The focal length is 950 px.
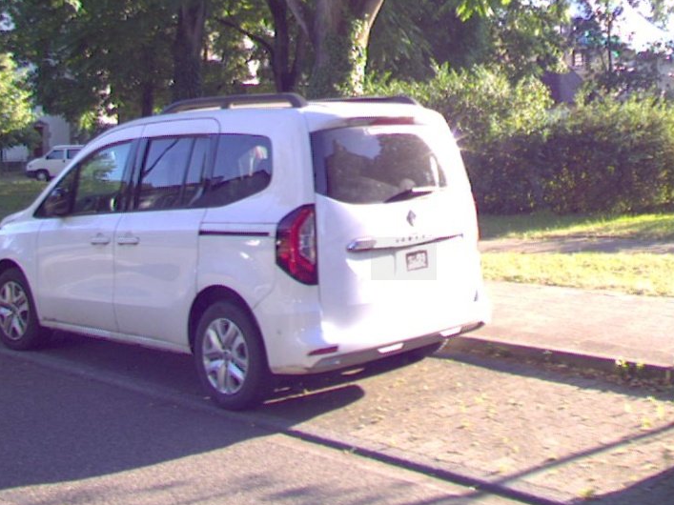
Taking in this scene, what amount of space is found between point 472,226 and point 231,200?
1608mm

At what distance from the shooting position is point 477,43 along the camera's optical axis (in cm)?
3054

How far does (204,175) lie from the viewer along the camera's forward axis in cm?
617

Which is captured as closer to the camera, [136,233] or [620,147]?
[136,233]

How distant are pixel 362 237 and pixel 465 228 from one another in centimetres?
101

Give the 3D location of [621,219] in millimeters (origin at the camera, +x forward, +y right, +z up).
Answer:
(14856, 4531, 493)

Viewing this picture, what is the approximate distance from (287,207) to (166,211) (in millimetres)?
1108

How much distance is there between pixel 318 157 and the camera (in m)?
5.57

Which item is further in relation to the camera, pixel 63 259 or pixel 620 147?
pixel 620 147

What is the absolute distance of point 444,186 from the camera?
19.9 feet

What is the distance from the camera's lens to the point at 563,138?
16.8 meters

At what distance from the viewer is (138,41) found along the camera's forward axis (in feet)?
106

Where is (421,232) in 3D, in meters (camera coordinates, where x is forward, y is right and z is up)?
(5.76, 0.52, 0.12)

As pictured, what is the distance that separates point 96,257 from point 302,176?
2006 millimetres

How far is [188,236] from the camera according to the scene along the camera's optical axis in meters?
5.99

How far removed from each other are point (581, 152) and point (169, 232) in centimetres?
1179

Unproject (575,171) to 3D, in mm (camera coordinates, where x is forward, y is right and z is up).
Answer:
(16838, 4322, 1412)

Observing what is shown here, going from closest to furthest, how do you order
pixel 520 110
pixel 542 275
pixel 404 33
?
pixel 542 275 → pixel 520 110 → pixel 404 33

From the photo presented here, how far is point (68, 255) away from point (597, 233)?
28.8ft

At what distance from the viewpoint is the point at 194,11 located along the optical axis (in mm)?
27236

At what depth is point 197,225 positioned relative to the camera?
235 inches

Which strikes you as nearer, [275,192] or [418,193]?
[275,192]

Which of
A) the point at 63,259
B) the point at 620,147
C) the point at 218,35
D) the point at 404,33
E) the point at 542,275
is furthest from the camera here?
the point at 218,35
